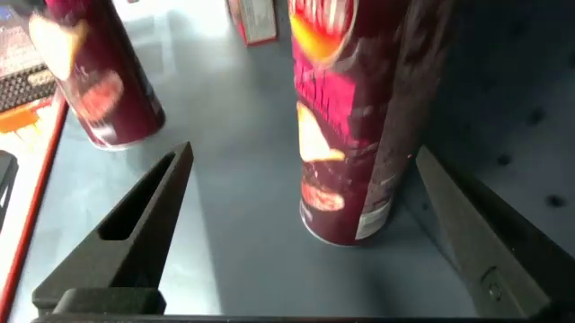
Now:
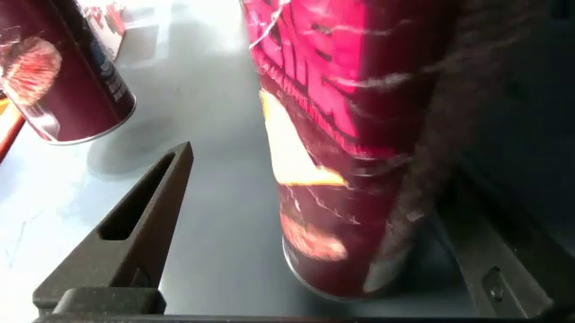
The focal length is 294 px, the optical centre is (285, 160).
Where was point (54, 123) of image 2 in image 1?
[111, 132]
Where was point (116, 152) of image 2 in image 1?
[148, 155]
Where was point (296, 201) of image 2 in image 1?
[315, 171]
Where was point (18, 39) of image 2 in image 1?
[94, 73]
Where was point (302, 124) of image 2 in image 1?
[324, 122]
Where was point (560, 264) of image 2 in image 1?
on the gripper
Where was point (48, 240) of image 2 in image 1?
hidden
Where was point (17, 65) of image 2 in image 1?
[92, 92]
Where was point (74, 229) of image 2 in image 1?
hidden
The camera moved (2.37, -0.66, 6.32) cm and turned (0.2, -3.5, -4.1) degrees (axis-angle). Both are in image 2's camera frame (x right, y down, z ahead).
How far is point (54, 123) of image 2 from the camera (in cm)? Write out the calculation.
In image 1: (111, 132)
Lens distortion: small
Without the rotation = (111, 132) rotated by (-0.2, 3.5, 4.1) degrees = (137, 123)
Shift in x = 137 − 54 = 83 px
Pixels from centre = 137 − 285 = -148 px
Depth = (focal length × move right − pixels from centre × move ahead) / shift = (294 × 2.37 − (-148) × 6.32) / 83 = (696.78 − (-935.36)) / 83 = 1632.14 / 83 = 19.7 cm
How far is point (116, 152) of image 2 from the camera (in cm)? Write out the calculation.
In image 1: (148, 155)
Lens distortion: small
Without the rotation = (148, 155) rotated by (-0.2, 3.5, 4.1) degrees = (170, 147)
Shift in x = 170 − 116 = 54 px
Pixels from centre = 170 − 285 = -115 px
Depth = (focal length × move right − pixels from centre × move ahead) / shift = (294 × 2.37 − (-115) × 6.32) / 54 = (696.78 − (-726.8)) / 54 = 1423.58 / 54 = 26.4 cm
